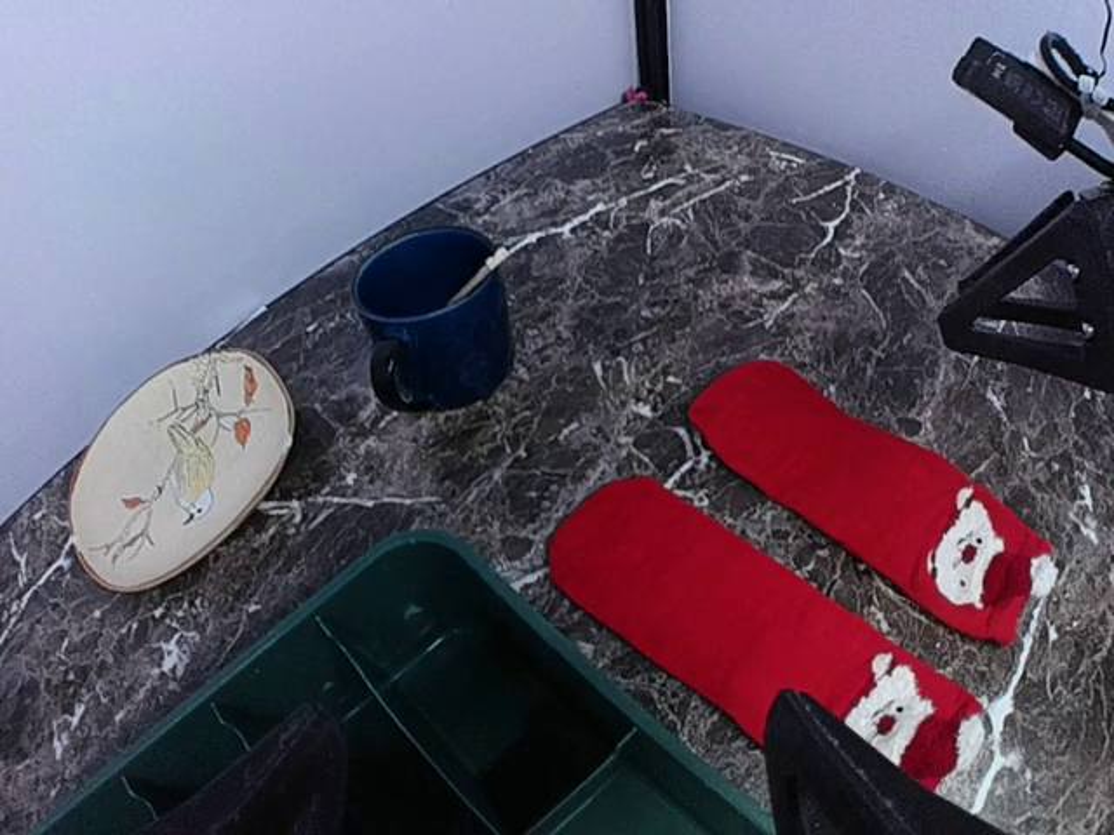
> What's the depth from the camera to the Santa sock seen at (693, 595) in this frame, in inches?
about 11 inches
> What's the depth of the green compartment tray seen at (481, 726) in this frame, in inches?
about 10 inches
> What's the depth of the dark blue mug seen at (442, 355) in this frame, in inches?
about 13 inches
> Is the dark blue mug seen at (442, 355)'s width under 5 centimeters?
no
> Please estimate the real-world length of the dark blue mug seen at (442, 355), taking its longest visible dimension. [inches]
about 5 inches
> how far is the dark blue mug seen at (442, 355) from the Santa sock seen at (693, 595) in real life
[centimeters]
about 19 centimeters
